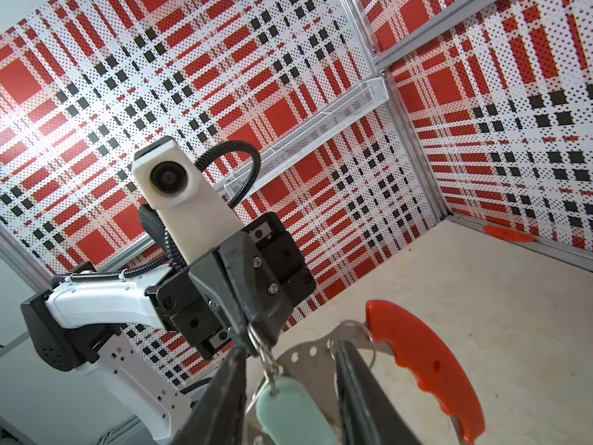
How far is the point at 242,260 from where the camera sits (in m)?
0.158

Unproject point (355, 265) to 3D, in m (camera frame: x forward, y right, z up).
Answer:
(0.845, 0.188, -0.127)

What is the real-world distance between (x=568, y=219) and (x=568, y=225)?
1.5cm

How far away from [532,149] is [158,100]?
81.0cm

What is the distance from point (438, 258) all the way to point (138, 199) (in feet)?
2.589

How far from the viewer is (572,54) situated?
1.176 feet

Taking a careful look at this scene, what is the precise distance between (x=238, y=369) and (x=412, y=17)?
680 mm

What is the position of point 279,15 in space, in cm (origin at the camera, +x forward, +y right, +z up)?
(64.3, -4.3, 48.6)

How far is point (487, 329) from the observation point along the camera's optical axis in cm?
47.1

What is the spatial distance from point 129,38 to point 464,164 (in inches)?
33.77

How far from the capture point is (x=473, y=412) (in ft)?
0.548

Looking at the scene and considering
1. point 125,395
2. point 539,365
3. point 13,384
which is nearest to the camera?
point 539,365

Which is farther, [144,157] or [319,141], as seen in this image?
[319,141]

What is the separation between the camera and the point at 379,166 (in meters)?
0.781

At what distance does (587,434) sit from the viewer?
12.49 inches

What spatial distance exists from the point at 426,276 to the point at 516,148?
308 millimetres

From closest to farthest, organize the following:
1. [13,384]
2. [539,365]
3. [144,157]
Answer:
[144,157] < [539,365] < [13,384]

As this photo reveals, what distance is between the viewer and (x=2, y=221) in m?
0.643

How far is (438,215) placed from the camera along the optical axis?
2.725ft

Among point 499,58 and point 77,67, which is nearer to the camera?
point 499,58

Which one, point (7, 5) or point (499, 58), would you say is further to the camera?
point (7, 5)

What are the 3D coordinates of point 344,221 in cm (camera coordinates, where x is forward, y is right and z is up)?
(80.4, 14.6, 0.3)

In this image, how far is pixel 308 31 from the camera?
2.176 ft
